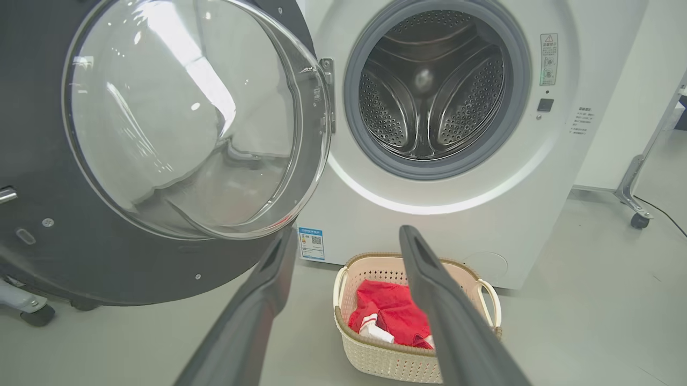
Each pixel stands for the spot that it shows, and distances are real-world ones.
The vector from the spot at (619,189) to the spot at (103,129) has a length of 159.8 cm.
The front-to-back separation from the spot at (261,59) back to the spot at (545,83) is 11.4 cm.
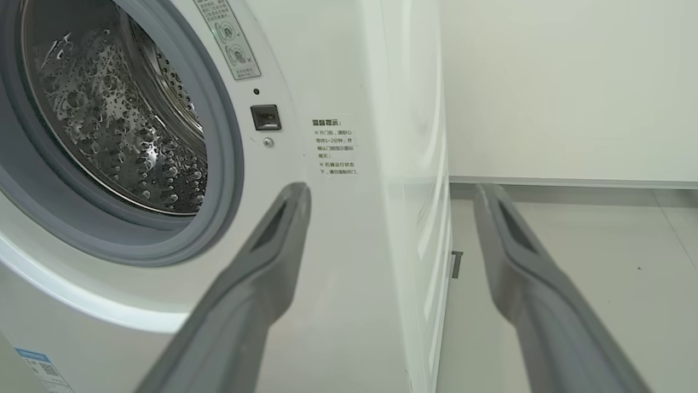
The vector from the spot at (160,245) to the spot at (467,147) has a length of 69.5 cm.
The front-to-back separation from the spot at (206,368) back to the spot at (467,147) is 87.0 cm.
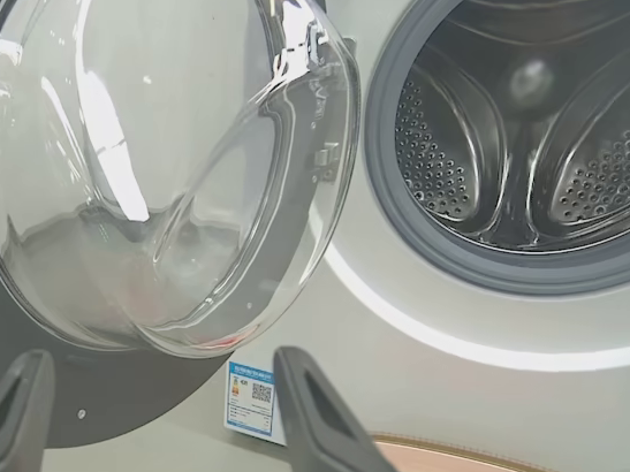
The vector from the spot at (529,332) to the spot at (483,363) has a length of 5.9 cm.
